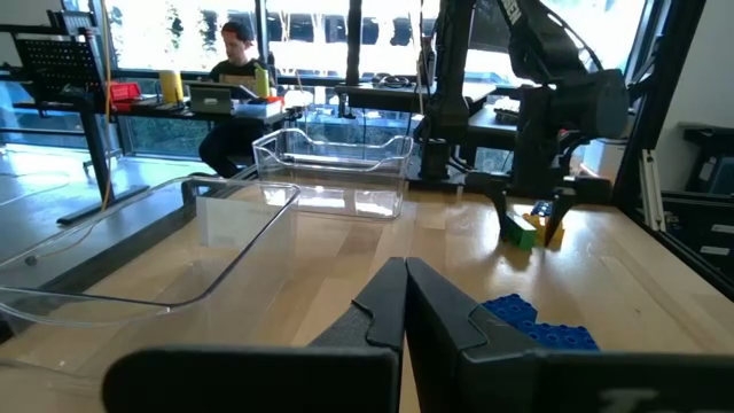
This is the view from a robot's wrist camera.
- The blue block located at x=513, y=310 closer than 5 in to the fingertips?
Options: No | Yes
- No
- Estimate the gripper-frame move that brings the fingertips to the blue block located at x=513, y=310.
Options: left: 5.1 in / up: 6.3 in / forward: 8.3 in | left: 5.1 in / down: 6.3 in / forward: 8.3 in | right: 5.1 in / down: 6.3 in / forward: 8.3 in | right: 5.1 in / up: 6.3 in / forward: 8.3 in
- right: 5.1 in / down: 6.3 in / forward: 8.3 in
